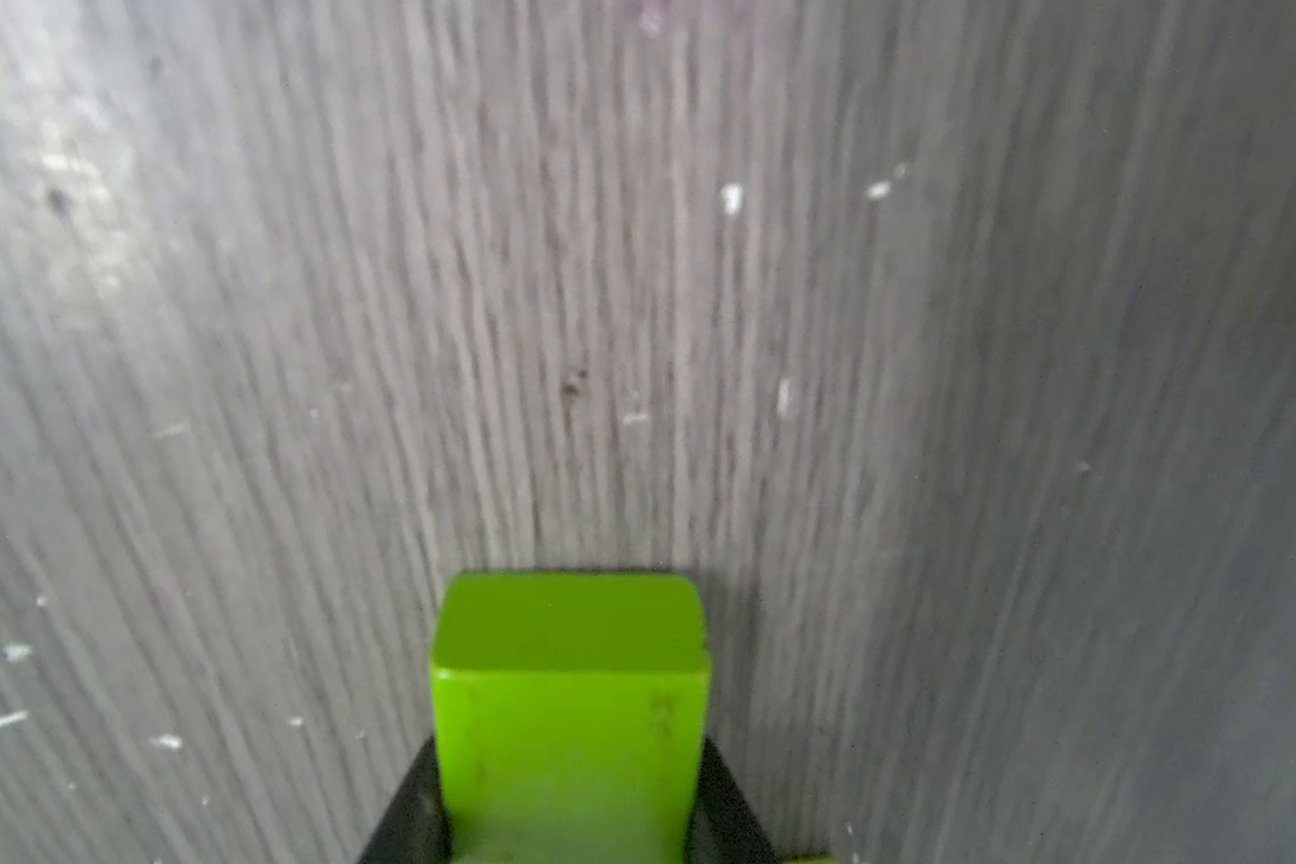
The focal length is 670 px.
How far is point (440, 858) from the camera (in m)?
0.079
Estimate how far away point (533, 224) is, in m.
0.063
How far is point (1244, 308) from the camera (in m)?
0.069
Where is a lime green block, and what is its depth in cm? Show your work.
Position in the image: (568, 661)
Endpoints: (440, 777), (696, 777)
Size in the image = 696 - 440 = 256 px
Physical size ≈ 2.9 cm
Distance from the camera = focal length · physical size / size in the image = 670 · 2.9 / 256 = 7.6 cm
